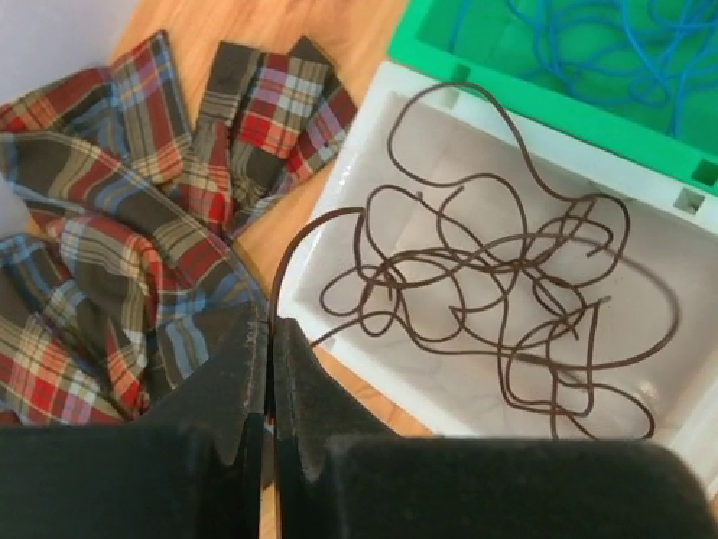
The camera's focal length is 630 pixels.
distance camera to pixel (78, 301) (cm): 40.7
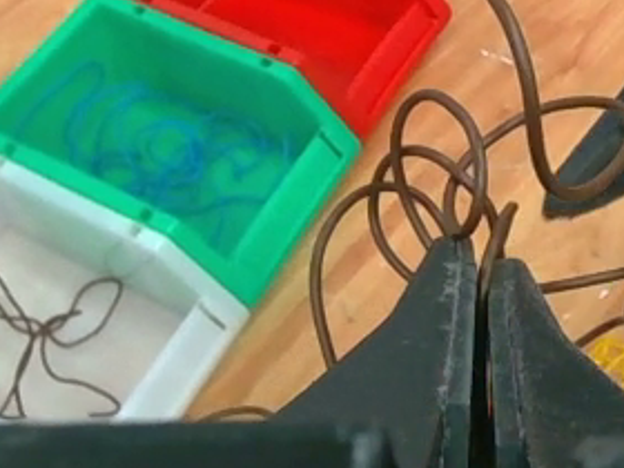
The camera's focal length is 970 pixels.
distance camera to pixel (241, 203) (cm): 60.0
